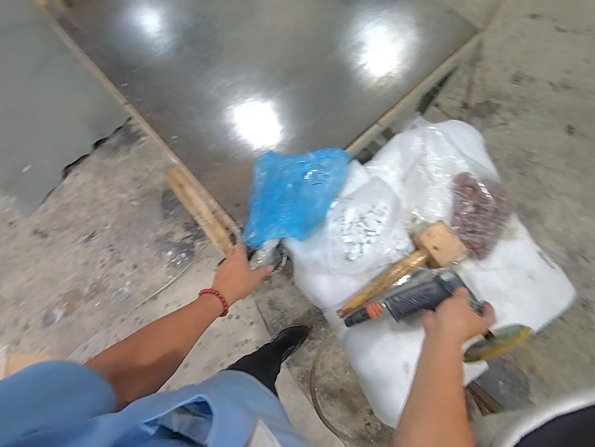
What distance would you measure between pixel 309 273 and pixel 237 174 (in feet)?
0.894

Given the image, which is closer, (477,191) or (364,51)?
(477,191)

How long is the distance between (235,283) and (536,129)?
1.757 metres

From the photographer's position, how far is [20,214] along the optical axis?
1327mm

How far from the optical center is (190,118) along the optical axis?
0.659 meters

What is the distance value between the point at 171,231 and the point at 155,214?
0.126m

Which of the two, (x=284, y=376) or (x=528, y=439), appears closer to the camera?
(x=528, y=439)

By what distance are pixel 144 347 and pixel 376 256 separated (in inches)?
15.72

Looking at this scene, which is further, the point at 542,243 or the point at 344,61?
the point at 542,243

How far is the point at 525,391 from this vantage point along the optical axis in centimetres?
114.8

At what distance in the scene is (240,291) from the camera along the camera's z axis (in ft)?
1.693

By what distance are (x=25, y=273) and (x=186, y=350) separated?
4.296ft

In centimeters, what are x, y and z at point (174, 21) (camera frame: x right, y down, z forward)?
(-33.0, -54.0, 74.8)

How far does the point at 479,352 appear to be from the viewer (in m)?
0.459

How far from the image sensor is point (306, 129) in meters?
0.672

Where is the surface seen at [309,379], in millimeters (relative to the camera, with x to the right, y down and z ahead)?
(52, 658, 1176)

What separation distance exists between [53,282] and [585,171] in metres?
2.575

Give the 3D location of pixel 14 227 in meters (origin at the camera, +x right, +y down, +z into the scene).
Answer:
(-1.286, 0.020, 1.268)

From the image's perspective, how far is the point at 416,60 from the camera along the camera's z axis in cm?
68.8

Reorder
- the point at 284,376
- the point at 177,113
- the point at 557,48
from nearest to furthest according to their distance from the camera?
the point at 177,113 → the point at 284,376 → the point at 557,48

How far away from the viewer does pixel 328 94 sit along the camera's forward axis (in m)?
0.684

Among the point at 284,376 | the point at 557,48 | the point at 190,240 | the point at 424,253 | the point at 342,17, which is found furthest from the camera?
the point at 557,48

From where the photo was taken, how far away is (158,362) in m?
0.379
